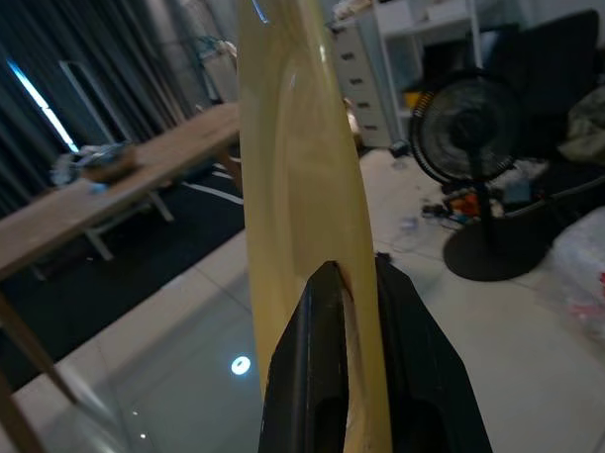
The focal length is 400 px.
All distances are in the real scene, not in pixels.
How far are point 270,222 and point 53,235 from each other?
833mm

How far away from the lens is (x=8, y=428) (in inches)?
34.83

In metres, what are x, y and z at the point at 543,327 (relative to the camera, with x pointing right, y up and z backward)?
(0.604, -0.255, -1.007)

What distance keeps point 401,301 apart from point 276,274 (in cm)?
11.3

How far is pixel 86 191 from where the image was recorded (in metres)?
1.096

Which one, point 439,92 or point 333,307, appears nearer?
point 333,307

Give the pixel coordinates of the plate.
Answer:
(292, 176)

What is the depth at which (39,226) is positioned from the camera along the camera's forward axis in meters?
0.962

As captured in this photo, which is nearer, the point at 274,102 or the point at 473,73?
the point at 274,102

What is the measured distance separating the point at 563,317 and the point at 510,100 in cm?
56.5

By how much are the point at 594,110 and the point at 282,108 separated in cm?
112.0

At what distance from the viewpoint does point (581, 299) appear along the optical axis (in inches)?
36.28

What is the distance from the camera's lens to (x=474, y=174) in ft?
3.661

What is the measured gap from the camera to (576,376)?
0.885 meters

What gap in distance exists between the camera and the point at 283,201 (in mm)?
170

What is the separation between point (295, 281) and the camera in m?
0.175

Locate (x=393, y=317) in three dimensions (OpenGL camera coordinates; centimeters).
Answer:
(1.7, -1.7, -7.7)

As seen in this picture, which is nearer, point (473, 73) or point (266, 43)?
point (266, 43)
